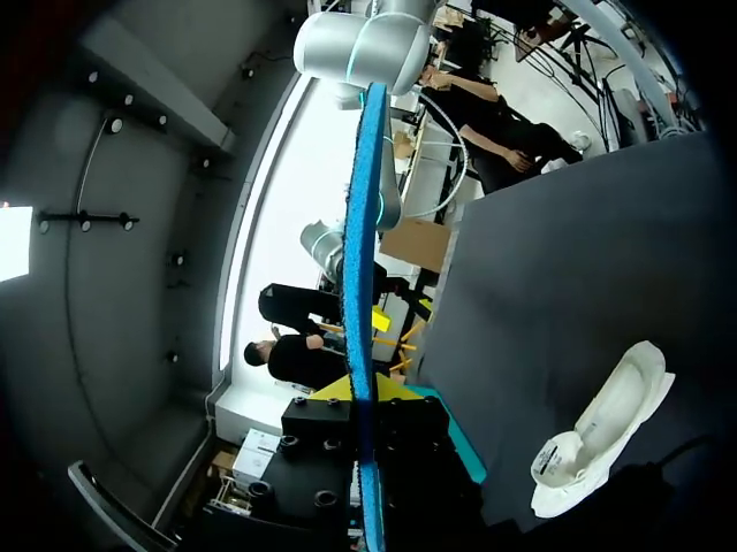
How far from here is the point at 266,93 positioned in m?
2.47

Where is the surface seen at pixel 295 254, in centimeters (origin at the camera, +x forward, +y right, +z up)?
(315.8, -95.2, 36.2)

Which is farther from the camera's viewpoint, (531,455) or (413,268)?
(413,268)

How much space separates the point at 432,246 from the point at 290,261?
187.7 centimetres

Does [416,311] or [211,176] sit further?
[211,176]

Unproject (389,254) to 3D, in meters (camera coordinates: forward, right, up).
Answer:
(2.402, 0.232, 0.268)

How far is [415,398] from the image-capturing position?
0.294 ft

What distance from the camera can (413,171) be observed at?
100.75 inches

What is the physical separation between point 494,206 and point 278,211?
9.828ft

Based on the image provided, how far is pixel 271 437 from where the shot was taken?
275.1cm

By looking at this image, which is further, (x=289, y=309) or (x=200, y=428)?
(x=200, y=428)

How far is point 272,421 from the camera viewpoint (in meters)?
2.92

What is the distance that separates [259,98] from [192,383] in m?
4.40

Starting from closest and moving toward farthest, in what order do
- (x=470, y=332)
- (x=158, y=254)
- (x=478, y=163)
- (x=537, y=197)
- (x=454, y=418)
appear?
(x=537, y=197) → (x=454, y=418) → (x=470, y=332) → (x=478, y=163) → (x=158, y=254)

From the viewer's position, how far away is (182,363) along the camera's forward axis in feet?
9.20

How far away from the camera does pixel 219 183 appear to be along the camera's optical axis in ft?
8.55

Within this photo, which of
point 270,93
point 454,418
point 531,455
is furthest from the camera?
point 270,93

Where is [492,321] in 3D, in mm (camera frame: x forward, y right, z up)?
(560, 323, -102)

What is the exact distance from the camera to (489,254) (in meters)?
0.65

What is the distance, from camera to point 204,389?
9.652 ft

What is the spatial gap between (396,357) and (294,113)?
3.92m

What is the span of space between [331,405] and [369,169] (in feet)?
0.28

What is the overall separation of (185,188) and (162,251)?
84.1cm
